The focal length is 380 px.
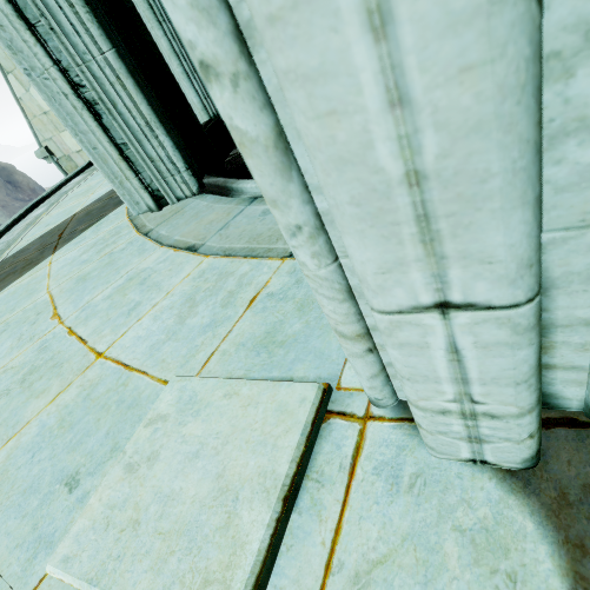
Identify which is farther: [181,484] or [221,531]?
[181,484]

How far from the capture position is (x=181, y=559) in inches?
41.5

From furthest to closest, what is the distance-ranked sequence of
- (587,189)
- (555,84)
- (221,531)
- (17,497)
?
1. (17,497)
2. (221,531)
3. (587,189)
4. (555,84)

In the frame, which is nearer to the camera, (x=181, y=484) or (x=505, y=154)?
(x=505, y=154)

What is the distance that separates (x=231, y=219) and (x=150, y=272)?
74 cm

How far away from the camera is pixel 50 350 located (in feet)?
8.69

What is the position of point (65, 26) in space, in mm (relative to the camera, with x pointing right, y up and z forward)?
(-1750, 2055, 3218)

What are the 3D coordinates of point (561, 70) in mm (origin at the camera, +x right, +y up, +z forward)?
(366, 307, 510)

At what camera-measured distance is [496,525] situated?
2.77 feet

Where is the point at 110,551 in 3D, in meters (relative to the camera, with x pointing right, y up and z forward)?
(-0.57, -0.81, 1.18)

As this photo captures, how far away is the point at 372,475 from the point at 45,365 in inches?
90.9

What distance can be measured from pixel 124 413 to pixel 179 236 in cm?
182

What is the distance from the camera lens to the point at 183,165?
3819mm

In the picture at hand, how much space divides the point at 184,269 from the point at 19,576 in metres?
1.83

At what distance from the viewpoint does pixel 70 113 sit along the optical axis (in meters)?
3.67

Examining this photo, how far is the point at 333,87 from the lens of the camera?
46 centimetres

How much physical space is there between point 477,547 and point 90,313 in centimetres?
279

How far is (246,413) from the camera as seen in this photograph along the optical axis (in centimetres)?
137

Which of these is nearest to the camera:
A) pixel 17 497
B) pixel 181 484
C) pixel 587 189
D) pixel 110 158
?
pixel 587 189

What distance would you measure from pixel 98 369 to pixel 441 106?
227cm

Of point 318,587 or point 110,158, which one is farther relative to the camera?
point 110,158

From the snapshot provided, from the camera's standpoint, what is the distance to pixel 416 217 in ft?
1.74

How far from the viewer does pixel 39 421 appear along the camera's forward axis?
2052 millimetres
